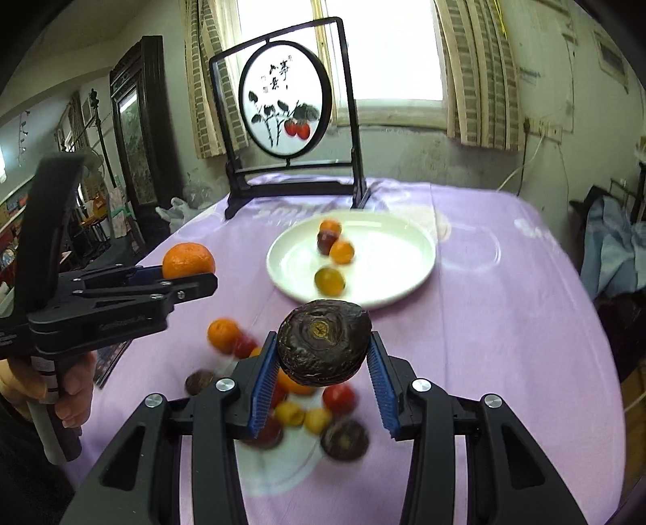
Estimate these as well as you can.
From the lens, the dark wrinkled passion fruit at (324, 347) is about 0.107 m away.
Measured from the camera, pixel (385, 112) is 0.909 m away.
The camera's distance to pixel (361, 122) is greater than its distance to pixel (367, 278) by 0.615 m.
